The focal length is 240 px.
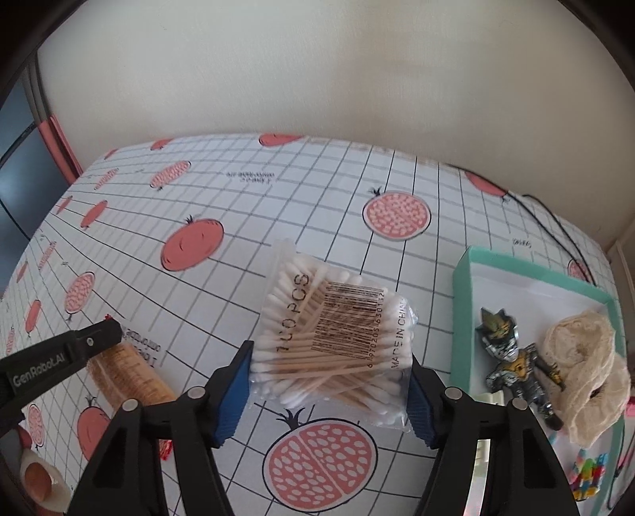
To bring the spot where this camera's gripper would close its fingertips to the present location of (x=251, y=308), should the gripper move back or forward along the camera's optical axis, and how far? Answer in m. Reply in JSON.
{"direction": "forward", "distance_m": 0.043}

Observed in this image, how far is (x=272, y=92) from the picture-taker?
318mm

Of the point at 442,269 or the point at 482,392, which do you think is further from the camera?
the point at 442,269

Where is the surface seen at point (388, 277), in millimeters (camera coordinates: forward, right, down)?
(182, 48, 3)

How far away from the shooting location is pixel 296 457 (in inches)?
4.56

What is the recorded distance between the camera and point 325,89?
29.4 cm

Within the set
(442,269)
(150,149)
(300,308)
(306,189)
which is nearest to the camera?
(300,308)

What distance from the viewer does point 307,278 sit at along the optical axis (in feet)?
0.364

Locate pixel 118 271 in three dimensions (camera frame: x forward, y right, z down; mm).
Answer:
(193, -219, -2)

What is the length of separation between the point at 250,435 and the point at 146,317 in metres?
0.131

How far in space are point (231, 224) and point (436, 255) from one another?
0.613ft

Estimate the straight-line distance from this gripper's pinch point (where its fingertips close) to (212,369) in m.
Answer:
0.085

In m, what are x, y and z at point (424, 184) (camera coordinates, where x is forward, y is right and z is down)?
(0.245, 0.112, -0.100)

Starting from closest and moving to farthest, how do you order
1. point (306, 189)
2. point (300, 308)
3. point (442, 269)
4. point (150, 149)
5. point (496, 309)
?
1. point (300, 308)
2. point (496, 309)
3. point (442, 269)
4. point (306, 189)
5. point (150, 149)

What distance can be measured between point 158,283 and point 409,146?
37.0cm

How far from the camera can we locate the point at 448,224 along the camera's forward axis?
21.2 cm

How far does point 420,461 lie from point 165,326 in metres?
0.207

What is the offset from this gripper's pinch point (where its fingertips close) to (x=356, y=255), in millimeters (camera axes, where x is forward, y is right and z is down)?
(65, 25, -51)

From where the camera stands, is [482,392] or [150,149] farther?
[150,149]

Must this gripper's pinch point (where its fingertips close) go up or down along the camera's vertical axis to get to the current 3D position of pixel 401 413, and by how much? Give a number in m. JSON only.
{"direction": "down", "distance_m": 0.020}

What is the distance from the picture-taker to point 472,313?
0.134 m

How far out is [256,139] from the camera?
0.311 metres

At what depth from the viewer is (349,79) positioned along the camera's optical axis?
0.271m

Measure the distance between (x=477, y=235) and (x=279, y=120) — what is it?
0.352m

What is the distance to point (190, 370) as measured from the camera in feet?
0.478

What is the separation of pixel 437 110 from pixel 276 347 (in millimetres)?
355

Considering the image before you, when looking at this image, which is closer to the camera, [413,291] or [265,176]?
[413,291]
